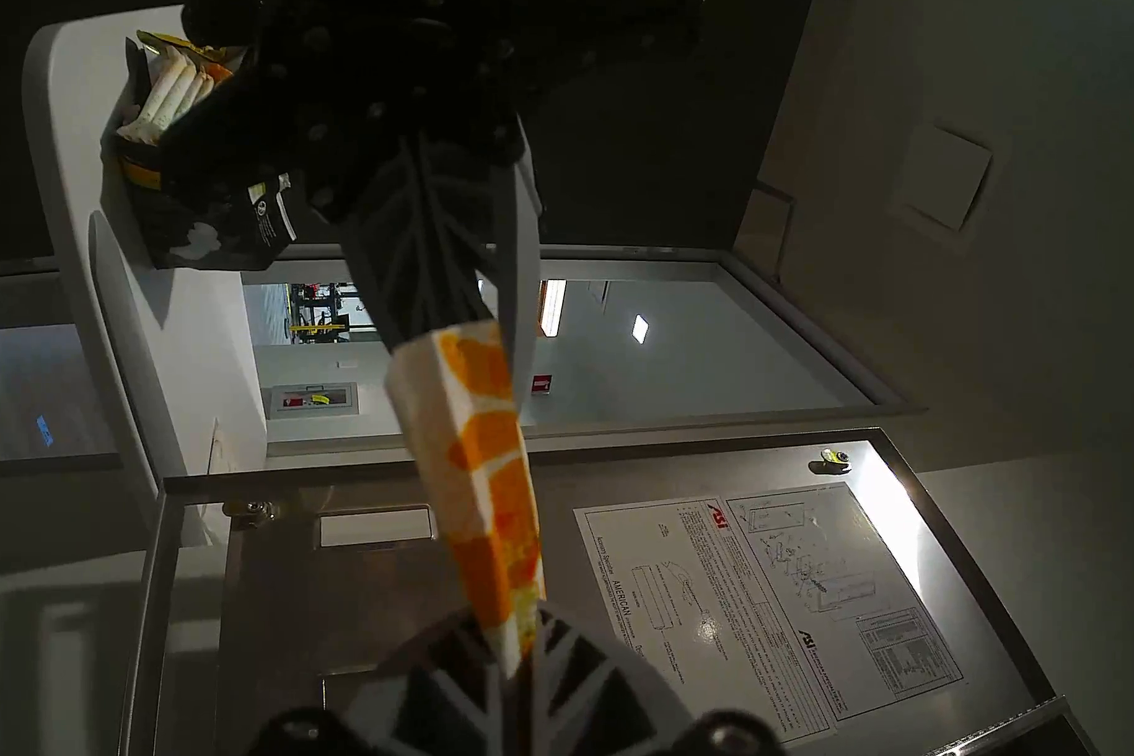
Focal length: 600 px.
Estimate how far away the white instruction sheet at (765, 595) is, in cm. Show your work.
Physical size ≈ 19.6 cm
Endpoints: (728, 499), (819, 733)
Apparent size = √((819 - 728)² + (733 - 499)²) = 251 px
Distance from the camera = focal length × physical size / apparent size = 600 × 19.6 / 251 = 46.9 cm
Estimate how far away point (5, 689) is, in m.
0.37
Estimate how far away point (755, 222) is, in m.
2.03
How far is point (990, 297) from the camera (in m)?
1.38
